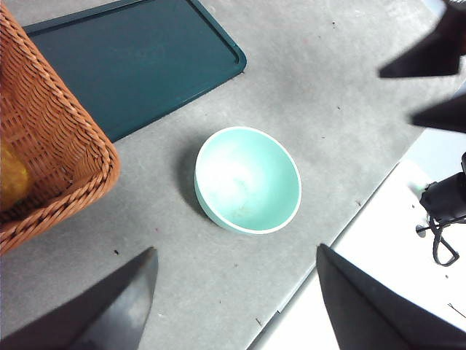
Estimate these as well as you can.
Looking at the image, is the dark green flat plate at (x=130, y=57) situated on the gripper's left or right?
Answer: Left.
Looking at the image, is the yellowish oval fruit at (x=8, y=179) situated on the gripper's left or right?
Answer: Left.
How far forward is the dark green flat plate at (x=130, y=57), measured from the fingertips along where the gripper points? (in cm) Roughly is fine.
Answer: 33 centimetres.
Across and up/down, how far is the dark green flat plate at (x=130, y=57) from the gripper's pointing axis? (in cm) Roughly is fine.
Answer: 13 centimetres to the left and 6 centimetres up.
